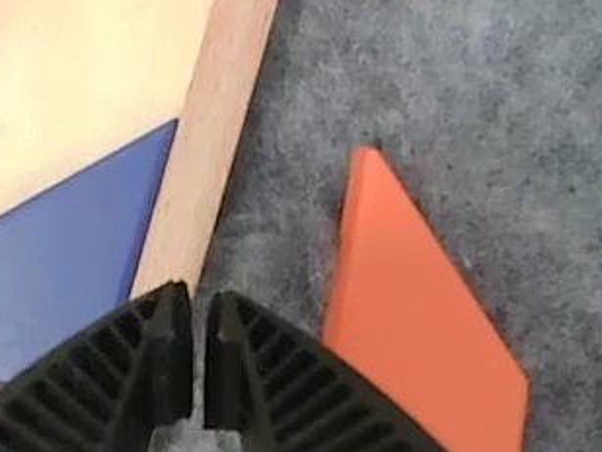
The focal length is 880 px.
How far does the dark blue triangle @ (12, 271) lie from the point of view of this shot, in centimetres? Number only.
14

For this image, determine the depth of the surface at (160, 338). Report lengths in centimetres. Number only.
11

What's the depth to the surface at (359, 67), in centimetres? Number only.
15

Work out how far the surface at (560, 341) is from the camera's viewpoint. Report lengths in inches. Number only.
6

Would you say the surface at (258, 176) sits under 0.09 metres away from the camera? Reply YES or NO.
NO

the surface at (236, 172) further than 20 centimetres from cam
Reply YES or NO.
NO

